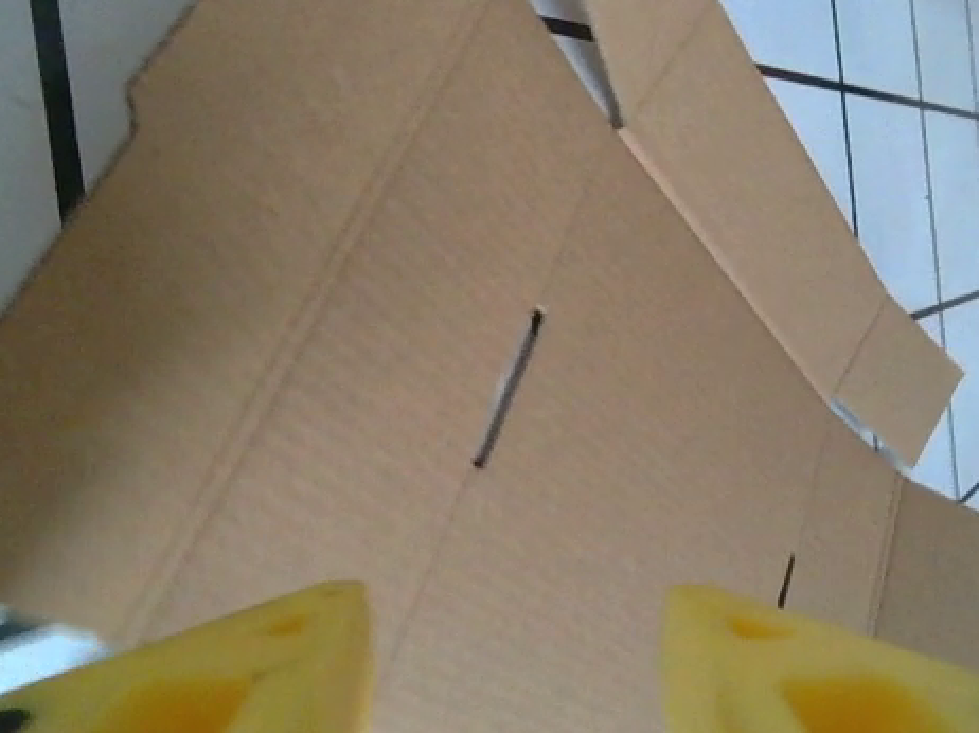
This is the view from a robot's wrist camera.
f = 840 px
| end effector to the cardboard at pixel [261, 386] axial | 5 centimeters. |
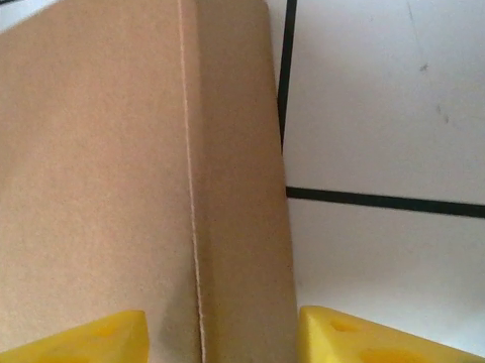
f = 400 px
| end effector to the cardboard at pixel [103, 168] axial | 3 centimeters. |
